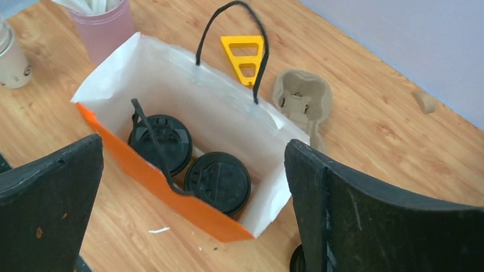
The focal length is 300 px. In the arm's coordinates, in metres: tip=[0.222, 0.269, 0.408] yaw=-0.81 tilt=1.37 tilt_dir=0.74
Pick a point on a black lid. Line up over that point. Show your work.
Black lid: at (217, 176)
Where the gripper would land: (187, 199)
Error right in the picture ≈ 0.043 m
Error up in the picture ≈ 0.052 m
Picture right, in the arm's axes = (cos(yaw), sin(yaw)) = (cos(-0.81), sin(-0.81)) = (0.689, -0.724)
Picture up, in the arm's axes = (-sin(yaw), cos(yaw)) = (0.724, 0.689)
Move = error right × picture right + error up × picture up = 0.043 × (0.689, -0.724) + 0.052 × (0.724, 0.689) = (0.067, 0.005) m
Target = tip + move = (0.222, 0.269) + (0.067, 0.005) = (0.289, 0.274) m
Distance to move = √(0.067² + 0.005²) = 0.067 m
Lined up before moving (within 0.02 m)? 0.067 ≥ 0.02, so no
